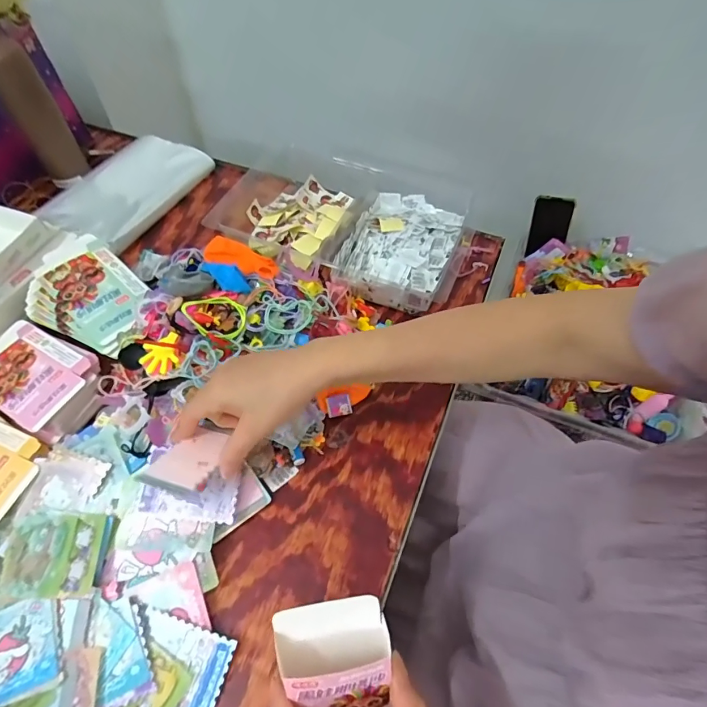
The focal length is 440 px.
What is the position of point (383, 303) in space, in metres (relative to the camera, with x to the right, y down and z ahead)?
(0.038, -0.063, 0.552)

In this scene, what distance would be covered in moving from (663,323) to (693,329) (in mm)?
17

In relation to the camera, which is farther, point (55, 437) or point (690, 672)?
point (55, 437)

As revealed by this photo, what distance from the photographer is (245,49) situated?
954 mm

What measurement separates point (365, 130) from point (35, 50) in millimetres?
614

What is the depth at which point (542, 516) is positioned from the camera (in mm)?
390

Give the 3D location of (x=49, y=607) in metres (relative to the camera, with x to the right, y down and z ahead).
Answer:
(-0.243, 0.203, 0.349)

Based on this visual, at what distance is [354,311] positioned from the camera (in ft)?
1.756

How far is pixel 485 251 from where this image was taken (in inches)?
24.28

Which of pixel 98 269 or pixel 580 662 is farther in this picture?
pixel 98 269

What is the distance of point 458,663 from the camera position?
0.387 meters

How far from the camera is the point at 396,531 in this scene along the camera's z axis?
0.408 m

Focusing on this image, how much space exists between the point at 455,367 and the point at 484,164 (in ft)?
2.881

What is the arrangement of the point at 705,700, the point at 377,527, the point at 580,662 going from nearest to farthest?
1. the point at 705,700
2. the point at 580,662
3. the point at 377,527

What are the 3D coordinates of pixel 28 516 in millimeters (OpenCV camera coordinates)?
(-288, 145, 387)

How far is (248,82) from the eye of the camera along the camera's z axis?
1.048 m

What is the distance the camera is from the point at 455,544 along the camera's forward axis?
49.1cm

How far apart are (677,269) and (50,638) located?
527 millimetres

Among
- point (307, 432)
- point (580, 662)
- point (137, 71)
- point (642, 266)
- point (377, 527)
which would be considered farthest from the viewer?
point (137, 71)

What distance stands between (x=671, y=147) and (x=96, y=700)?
1.360 m

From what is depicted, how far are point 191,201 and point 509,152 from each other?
0.743 meters

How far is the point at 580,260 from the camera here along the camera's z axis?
34.05 inches

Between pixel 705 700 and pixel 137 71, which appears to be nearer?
pixel 705 700
